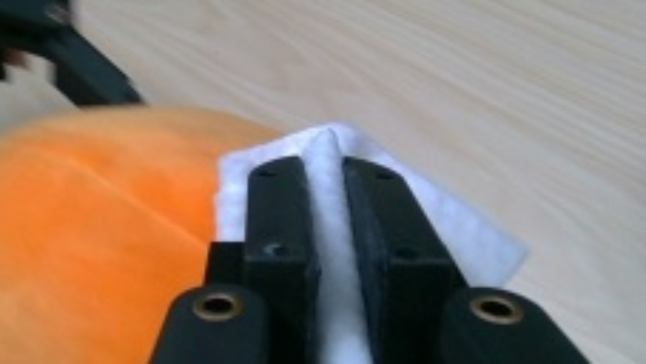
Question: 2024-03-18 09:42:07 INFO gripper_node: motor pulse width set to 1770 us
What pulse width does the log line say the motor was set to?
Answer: 1770 us

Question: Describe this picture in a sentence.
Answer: A black robot gripper pinches a piece of soft white material beside a rounded orange object, above a pale wood-grain surface.

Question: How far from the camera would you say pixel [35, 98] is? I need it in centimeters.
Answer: ~34.0 centimetres

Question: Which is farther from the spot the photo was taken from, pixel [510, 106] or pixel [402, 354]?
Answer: pixel [510, 106]

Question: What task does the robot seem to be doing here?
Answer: It seems to be picking up or handling a white cloth or wipe.

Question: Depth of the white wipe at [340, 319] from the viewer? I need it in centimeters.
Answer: ~8.5 centimetres

